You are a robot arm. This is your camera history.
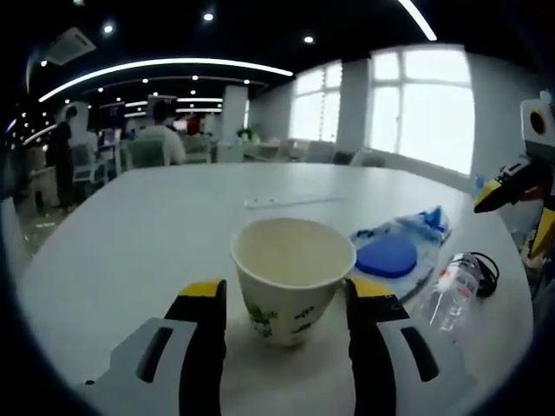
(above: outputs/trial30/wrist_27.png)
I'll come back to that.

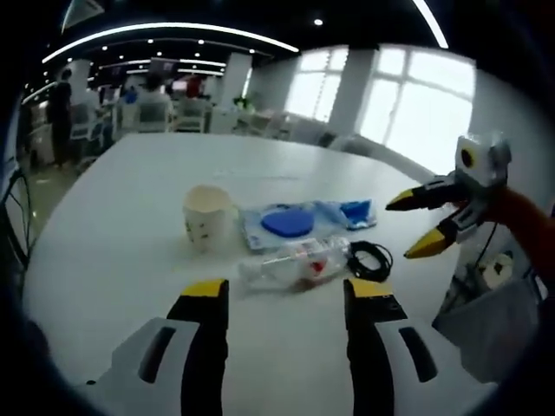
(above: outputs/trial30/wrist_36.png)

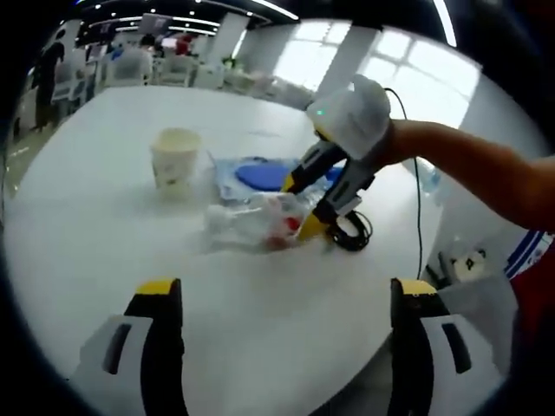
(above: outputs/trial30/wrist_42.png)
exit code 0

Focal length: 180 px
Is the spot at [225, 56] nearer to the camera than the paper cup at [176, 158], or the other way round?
The paper cup at [176, 158], it seems.
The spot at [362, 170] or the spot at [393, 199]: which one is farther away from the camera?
That's the spot at [393, 199].
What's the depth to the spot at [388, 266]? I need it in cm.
Looks like 29.5 centimetres.
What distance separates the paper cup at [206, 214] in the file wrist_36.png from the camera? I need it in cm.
Depth: 21.6 centimetres.
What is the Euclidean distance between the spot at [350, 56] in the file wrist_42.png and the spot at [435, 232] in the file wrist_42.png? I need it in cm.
roughly 307.4 centimetres
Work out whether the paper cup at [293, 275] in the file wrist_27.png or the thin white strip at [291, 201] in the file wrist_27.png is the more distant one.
The thin white strip is more distant.
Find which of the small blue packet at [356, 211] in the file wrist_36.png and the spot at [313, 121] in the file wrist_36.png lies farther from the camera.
The spot at [313, 121] in the file wrist_36.png sits farther back.
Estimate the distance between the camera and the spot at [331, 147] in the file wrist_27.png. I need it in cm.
Roughly 261.4 centimetres from the viewpoint.
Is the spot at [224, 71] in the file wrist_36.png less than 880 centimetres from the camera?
Yes
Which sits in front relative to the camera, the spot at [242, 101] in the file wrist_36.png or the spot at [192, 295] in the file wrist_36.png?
The spot at [192, 295] in the file wrist_36.png sits closer.
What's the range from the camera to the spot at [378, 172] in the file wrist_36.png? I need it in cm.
I'd say 119.5 centimetres.
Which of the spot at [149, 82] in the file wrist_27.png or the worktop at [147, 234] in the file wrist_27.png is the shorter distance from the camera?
The worktop at [147, 234] in the file wrist_27.png is nearer the lens.
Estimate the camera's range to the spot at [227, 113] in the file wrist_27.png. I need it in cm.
496.9 centimetres.
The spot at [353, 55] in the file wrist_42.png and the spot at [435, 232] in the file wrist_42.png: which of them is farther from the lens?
The spot at [353, 55] in the file wrist_42.png lies farther out.
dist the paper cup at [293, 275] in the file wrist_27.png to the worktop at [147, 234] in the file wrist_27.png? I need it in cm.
22.9 centimetres or so.
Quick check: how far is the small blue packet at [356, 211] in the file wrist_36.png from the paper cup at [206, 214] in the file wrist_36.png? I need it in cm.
Best guess: 37.6 centimetres.
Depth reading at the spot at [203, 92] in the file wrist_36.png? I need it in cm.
Its depth is about 470.0 centimetres.
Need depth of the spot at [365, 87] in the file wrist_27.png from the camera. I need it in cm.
Estimated at 238.4 centimetres.
